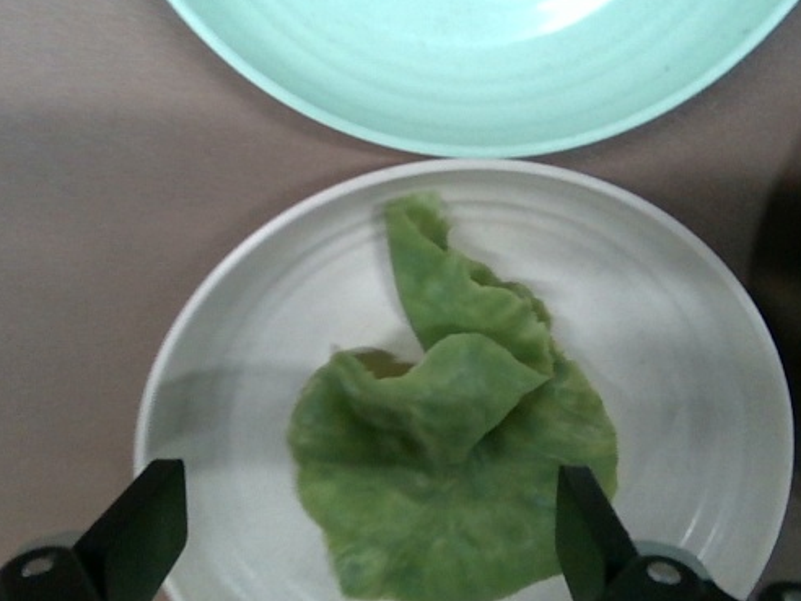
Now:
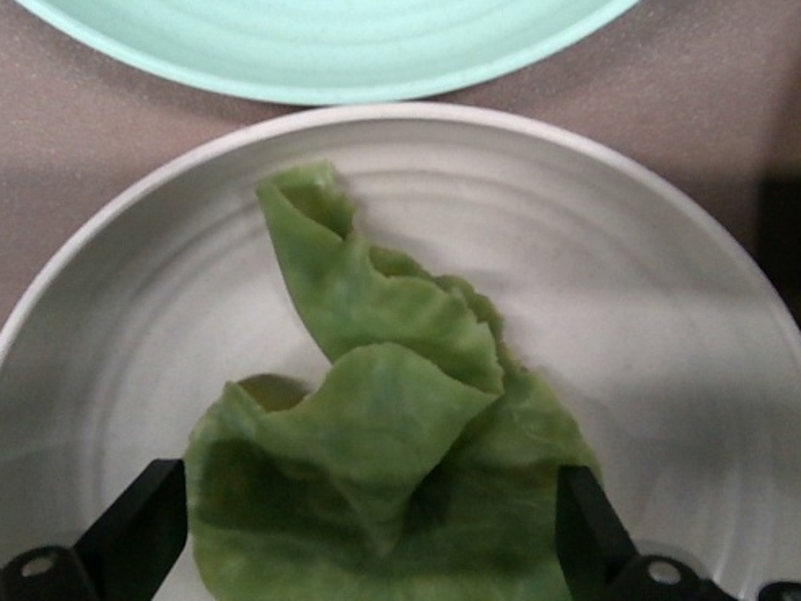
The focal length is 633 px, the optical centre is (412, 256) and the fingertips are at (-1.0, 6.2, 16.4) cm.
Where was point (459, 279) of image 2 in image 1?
[522, 285]
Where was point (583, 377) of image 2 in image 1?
[608, 366]
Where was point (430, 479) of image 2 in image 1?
[487, 435]
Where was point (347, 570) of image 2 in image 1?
[414, 500]
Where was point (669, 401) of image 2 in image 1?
[671, 389]
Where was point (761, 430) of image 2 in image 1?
[738, 416]
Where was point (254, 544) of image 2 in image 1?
[343, 476]
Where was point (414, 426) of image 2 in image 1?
[486, 395]
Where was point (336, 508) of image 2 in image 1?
[413, 451]
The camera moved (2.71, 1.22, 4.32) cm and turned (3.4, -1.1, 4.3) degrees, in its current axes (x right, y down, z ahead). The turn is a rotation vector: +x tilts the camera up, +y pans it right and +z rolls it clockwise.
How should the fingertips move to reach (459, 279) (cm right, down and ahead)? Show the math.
Same point in image 1: (522, 285)
Lens distortion: small
Corrected for the turn = (522, 285) rotated by (-3.4, 1.1, -4.3) degrees = (538, 314)
Disparity in x = 538 - 459 = 79 px
Pixels from centre = 538 - 412 = 126 px
Depth = (focal length * move right - pixels from centre * move ahead) / disparity = (633 * 2.71 - 126 * 4.32) / 79 = (1715.43 - 544.32) / 79 = 1171.11 / 79 = 14.8 cm
Right of the camera = (x - centre x) * depth / focal length = (459 - 412) * 14.8 / 633 = 1.1 cm
Down from the camera = (y - centre y) * depth / focal length = (279 - 256) * 14.8 / 633 = 0.5 cm
Offset = (right, down, depth) - fingertips = (1.1, 0.5, 14.8) - (-1.0, 6.2, 16.4) = (2.1, -5.7, -1.6) cm
Would closing now pinch that exact spot? no
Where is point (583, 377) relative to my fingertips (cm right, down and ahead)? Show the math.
Same point in image 1: (608, 366)
Lens distortion: small
Corrected for the turn = (608, 366) rotated by (-3.4, 1.1, -4.3) degrees = (633, 390)
Disparity in x = 633 - 583 = 50 px
Pixels from centre = 633 - 412 = 221 px
Depth = (focal length * move right - pixels from centre * move ahead) / disparity = (633 * 2.71 - 221 * 4.32) / 50 = (1715.43 - 954.72) / 50 = 760.71 / 50 = 15.2 cm
Right of the camera = (x - centre x) * depth / focal length = (583 - 412) * 15.2 / 633 = 4.1 cm
Down from the camera = (y - centre y) * depth / focal length = (377 - 256) * 15.2 / 633 = 2.9 cm
Offset = (right, down, depth) - fingertips = (4.1, 2.9, 15.2) - (-1.0, 6.2, 16.4) = (5.1, -3.3, -1.2) cm
Would closing now pinch that exact spot? no
